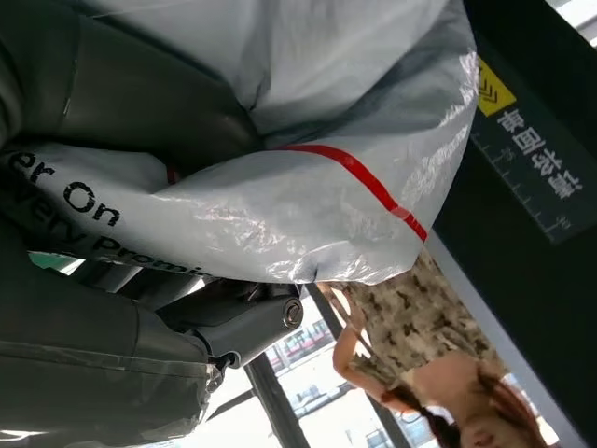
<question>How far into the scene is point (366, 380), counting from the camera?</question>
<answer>Estimated at 34 in.</answer>
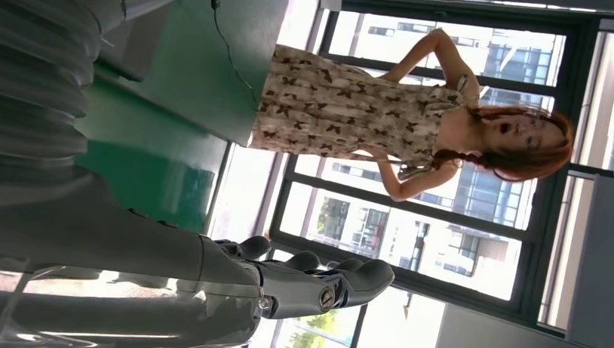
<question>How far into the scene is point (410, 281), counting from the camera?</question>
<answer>Estimated at 83 in.</answer>
